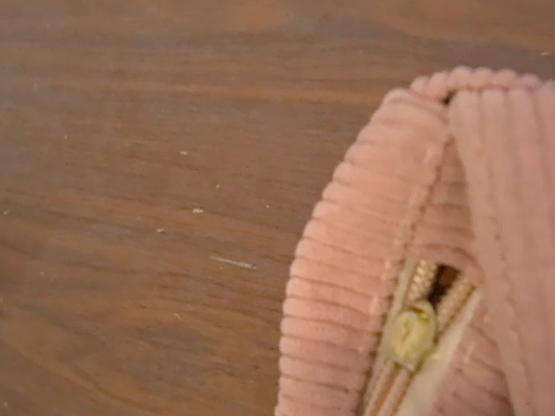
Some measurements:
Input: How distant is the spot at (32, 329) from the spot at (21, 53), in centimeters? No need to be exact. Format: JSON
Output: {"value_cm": 16}
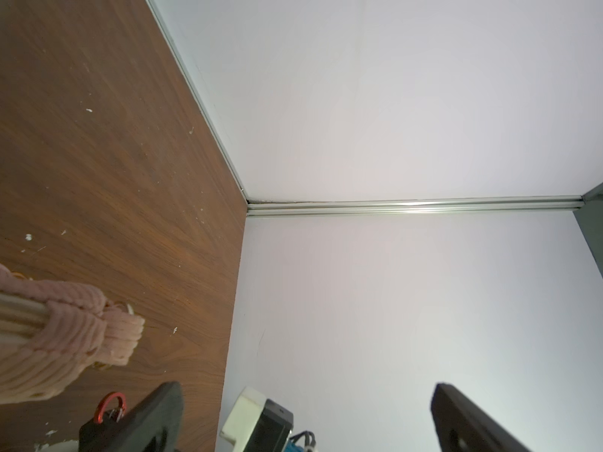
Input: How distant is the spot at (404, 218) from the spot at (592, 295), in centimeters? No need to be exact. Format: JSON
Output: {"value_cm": 45}
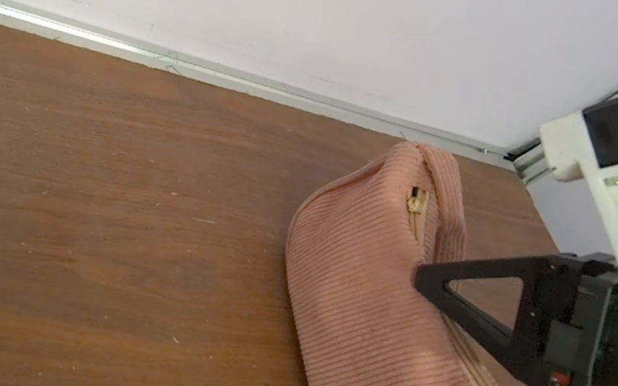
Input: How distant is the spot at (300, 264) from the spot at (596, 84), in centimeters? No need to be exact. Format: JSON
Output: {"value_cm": 51}
